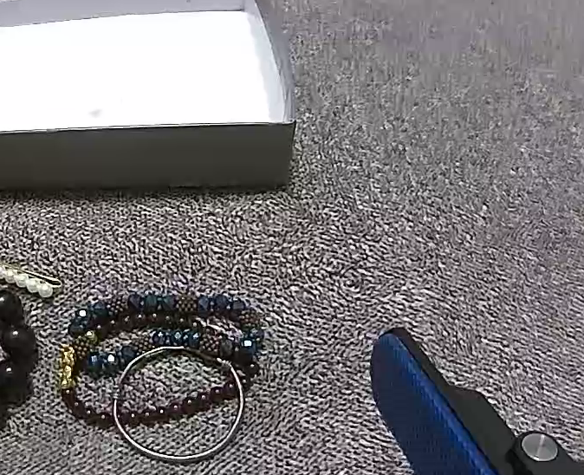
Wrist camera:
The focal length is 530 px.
[INFO] straight-line distance the surface at column 325, row 178 to the surface at column 163, row 402 (millimetres): 129
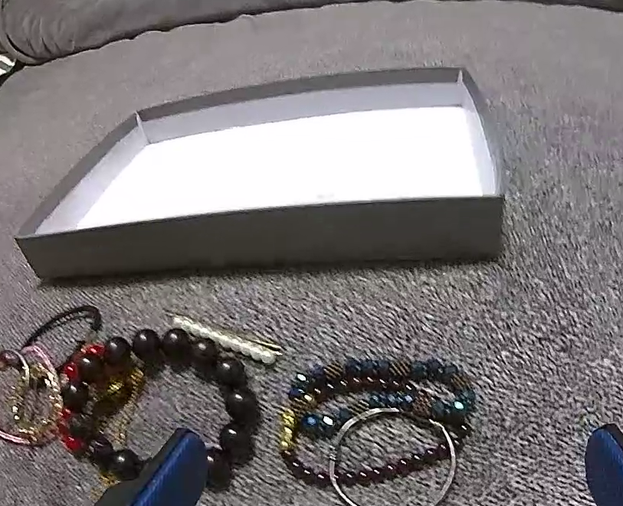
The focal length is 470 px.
[INFO] straight-line distance the surface at column 98, row 75 to the surface at column 594, row 55 (millimetres): 757
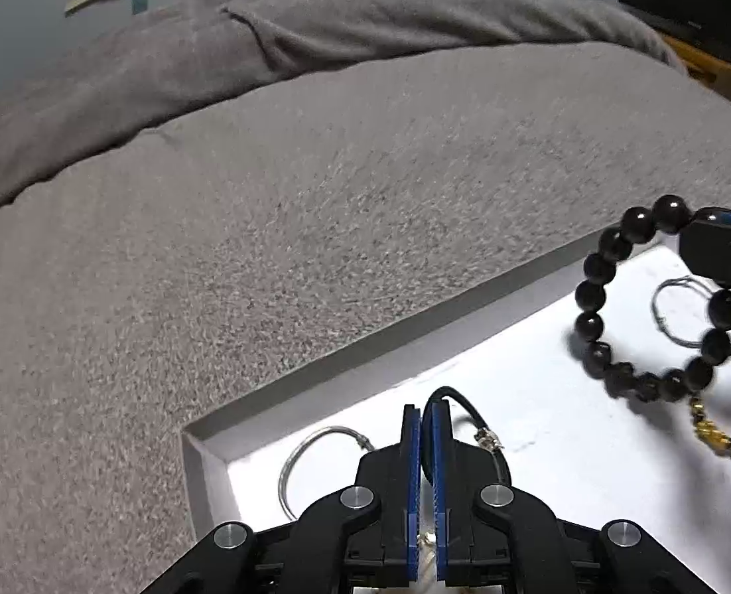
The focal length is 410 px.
[INFO] straight-line distance the surface at column 132, row 68 to the surface at column 601, row 462 (millimetres): 704
